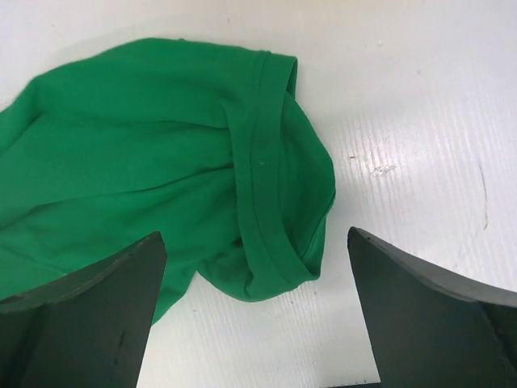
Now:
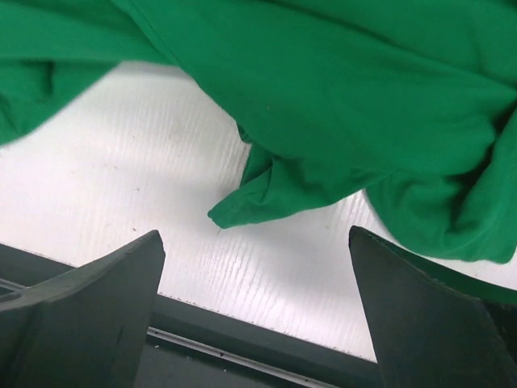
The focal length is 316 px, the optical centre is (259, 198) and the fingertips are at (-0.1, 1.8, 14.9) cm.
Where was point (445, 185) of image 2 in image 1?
[235, 248]
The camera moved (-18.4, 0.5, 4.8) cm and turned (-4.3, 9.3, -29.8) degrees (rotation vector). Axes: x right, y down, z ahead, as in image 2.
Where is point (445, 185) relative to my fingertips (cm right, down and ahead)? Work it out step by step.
Same point in image 1: (235, 248)
Lens distortion: small
Without the rotation = (235, 248) rotated by (4.3, -9.3, 29.8) degrees = (169, 194)
Parallax in x = 169 − 445 = -276 px
Pixels from centre = 169 − 259 = -90 px
Depth = (focal length × move right − pixels from centre × move ahead) / parallax = (316 × (-18.4) − (-90) × 4.8) / (-276) = (-5814.4 − (-432)) / (-276) = -5382.4 / (-276) = 19.5 cm
Right of the camera = (x − centre x) × depth / focal length = (445 − 259) × 19.5 / 316 = 11.5 cm
Down from the camera = (y − centre y) × depth / focal length = (185 − 198) × 19.5 / 316 = -0.8 cm
Offset = (right, down, depth) − fingertips = (11.5, -0.8, 19.5) − (-0.1, 1.8, 14.9) = (11.6, -2.6, 4.6) cm
If I closed now, would that point be between the fingertips? no
